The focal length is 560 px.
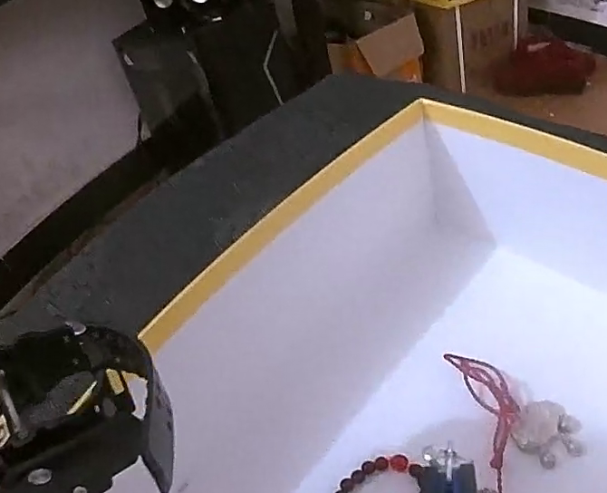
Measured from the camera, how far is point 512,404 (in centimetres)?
28.4

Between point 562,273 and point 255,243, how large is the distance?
20.2cm

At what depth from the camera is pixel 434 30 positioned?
4.106ft

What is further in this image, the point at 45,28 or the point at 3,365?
the point at 45,28

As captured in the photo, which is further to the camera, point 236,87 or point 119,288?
point 236,87

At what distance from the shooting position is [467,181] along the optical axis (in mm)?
357

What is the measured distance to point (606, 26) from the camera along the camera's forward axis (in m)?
1.39

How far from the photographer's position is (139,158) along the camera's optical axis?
1437mm

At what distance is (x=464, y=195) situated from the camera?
1.206ft

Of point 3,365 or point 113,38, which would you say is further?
point 113,38

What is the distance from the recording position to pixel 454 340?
33.1cm

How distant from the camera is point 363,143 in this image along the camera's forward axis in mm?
323

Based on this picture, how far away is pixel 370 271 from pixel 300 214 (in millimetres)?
86

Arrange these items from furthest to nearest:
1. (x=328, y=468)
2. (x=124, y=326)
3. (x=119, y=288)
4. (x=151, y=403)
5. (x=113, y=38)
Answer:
(x=113, y=38) → (x=119, y=288) → (x=124, y=326) → (x=328, y=468) → (x=151, y=403)

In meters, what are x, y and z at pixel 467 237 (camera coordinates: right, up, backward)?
(0.117, 0.007, -0.388)

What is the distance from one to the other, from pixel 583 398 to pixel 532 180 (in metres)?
0.13

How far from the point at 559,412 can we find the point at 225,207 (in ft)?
1.11

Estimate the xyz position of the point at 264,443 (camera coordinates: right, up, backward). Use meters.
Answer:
(-0.026, -0.114, -0.314)

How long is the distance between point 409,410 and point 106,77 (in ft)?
4.04

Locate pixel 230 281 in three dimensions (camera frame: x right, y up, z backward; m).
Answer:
(-0.038, -0.017, -0.288)

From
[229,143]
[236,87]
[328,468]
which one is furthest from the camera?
[236,87]

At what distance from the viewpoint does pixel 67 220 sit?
137.2cm

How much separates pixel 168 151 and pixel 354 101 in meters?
0.90
